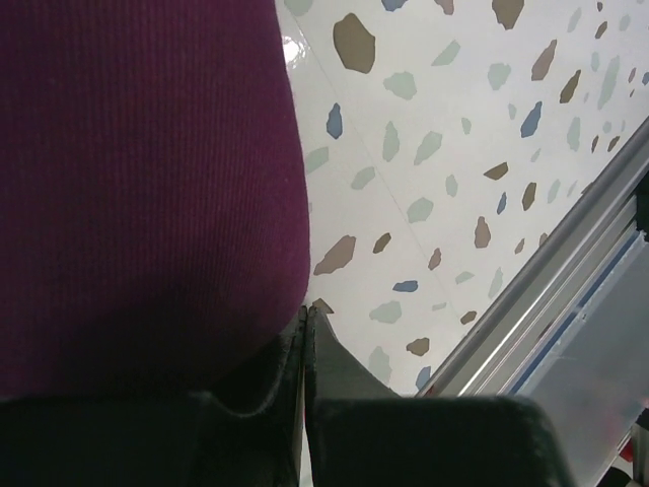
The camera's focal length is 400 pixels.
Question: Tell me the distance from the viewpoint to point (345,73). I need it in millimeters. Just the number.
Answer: 128

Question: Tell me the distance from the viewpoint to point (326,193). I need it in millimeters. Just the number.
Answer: 140

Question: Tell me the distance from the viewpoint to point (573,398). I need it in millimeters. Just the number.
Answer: 385

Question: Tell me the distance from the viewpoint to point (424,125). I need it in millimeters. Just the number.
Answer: 155

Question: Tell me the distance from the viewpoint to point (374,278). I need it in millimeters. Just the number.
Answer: 171

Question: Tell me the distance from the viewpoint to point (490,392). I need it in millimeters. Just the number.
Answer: 278

